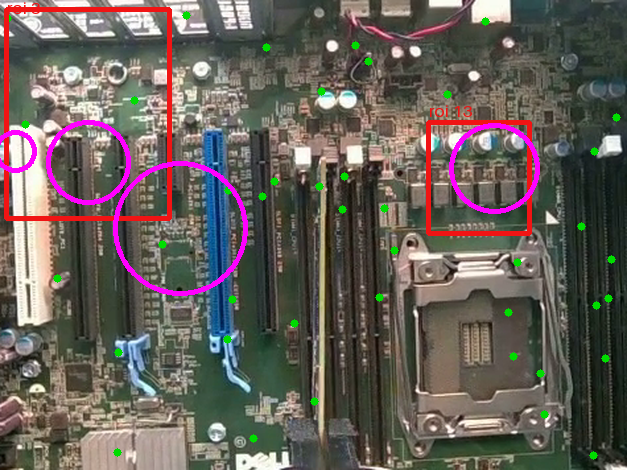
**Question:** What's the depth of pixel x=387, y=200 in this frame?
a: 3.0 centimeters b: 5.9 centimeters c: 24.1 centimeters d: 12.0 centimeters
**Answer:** c

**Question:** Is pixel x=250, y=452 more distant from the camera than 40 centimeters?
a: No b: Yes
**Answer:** a

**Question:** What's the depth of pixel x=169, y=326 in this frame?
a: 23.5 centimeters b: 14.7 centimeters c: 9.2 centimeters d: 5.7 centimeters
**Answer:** a

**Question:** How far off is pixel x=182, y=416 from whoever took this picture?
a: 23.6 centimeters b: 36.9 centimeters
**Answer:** a

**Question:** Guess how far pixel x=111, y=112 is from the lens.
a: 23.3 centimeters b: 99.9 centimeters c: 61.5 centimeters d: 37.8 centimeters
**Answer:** a

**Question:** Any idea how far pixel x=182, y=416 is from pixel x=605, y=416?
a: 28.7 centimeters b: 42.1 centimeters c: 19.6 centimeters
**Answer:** c

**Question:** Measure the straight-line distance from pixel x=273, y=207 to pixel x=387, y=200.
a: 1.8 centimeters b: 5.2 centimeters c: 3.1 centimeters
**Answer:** b

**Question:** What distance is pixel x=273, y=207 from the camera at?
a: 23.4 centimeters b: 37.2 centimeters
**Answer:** a

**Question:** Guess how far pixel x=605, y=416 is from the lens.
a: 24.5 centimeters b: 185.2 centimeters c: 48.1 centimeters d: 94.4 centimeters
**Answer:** a

